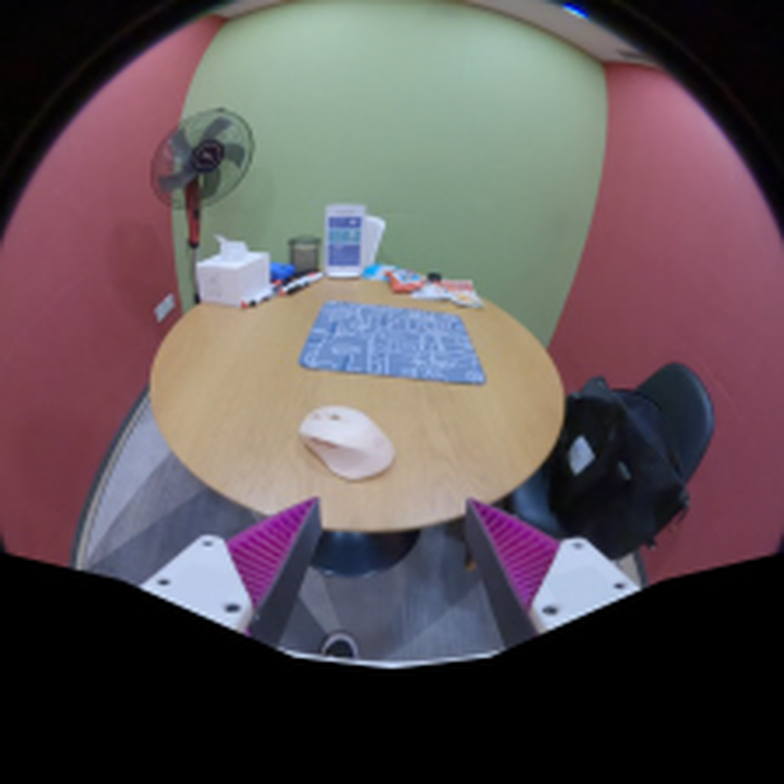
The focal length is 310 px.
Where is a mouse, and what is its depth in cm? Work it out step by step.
Position in the image: (344, 439)
Edges: (325, 465), (370, 420)
Span in the image = sqrt((370 - 325)^2 + (465 - 420)^2) = 64 px
Actual span: about 6.8 cm
Distance from the camera = focal length * actual span / span in the image = 310 * 6.8 / 64 = 32.9 cm
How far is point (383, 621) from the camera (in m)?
0.748
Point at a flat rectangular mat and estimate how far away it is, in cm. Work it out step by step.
Position in the image: (390, 341)
Edges: (308, 333), (475, 350)
Span in the image = sqrt((475 - 308)^2 + (350 - 333)^2) = 168 px
Actual span: about 30.9 cm
Distance from the camera = focal length * actual span / span in the image = 310 * 30.9 / 168 = 57.0 cm
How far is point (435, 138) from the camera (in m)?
1.080
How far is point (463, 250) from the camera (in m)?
1.488
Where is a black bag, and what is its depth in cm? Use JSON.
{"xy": [631, 456], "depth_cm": 43.7}
